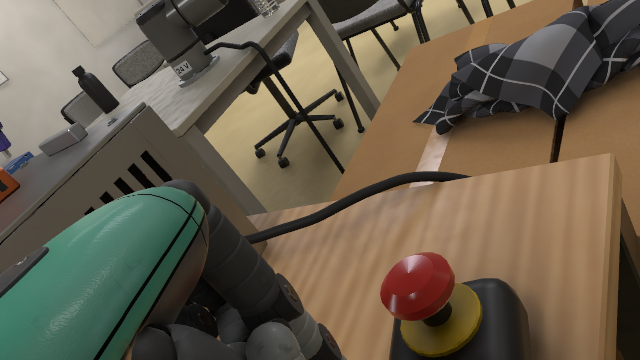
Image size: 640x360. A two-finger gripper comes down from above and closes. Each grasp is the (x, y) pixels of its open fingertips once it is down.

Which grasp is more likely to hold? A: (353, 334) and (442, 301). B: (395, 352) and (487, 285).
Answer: B

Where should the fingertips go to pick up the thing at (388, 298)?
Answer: [[389, 352], [489, 282]]

